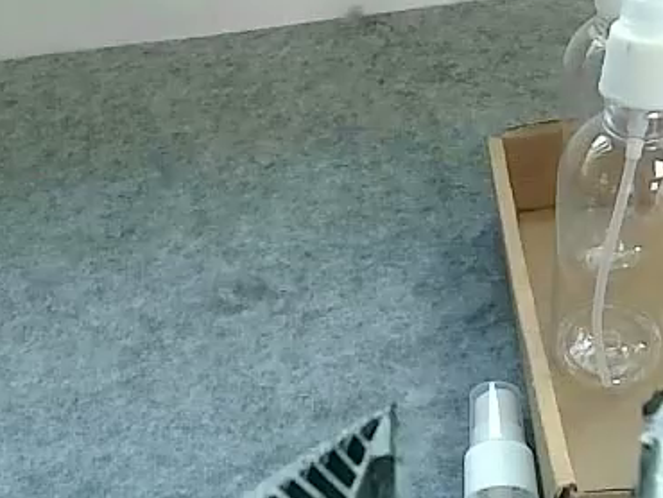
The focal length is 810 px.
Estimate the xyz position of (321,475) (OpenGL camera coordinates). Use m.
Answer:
(-0.002, -0.033, -0.115)

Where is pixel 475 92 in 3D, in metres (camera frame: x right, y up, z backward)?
(0.071, 0.077, -0.397)

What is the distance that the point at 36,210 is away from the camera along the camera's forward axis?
0.394m

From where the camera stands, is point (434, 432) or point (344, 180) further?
point (344, 180)

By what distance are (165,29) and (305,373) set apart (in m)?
0.259

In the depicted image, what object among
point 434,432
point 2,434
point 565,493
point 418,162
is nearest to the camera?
point 565,493

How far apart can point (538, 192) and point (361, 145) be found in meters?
0.096

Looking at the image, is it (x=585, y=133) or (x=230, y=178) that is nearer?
(x=585, y=133)

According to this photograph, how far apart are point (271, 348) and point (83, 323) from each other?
8.2 centimetres

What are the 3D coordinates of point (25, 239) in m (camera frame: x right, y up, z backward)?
(-0.135, 0.004, -0.381)

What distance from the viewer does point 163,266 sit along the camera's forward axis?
0.352m

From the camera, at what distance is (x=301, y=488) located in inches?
4.40

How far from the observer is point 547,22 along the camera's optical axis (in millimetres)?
428

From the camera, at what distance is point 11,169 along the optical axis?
41.9cm

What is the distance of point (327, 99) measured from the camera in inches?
16.34

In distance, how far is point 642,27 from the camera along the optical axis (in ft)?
0.621

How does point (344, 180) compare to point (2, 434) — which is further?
point (344, 180)

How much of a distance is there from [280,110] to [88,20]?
0.137 meters

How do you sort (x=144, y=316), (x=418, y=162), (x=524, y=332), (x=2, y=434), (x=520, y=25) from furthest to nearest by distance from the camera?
(x=520, y=25)
(x=418, y=162)
(x=144, y=316)
(x=2, y=434)
(x=524, y=332)

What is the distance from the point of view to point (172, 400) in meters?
0.301

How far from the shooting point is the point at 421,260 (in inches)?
12.85

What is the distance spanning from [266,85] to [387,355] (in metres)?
0.192

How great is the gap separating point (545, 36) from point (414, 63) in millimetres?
69
